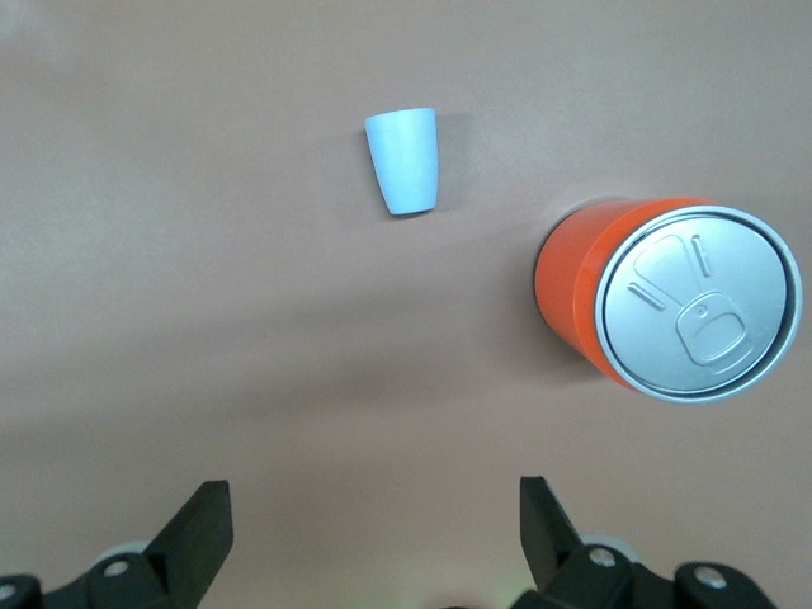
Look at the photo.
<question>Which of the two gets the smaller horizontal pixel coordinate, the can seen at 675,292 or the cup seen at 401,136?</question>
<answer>The cup</answer>
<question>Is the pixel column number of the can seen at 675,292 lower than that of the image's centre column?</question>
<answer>No</answer>
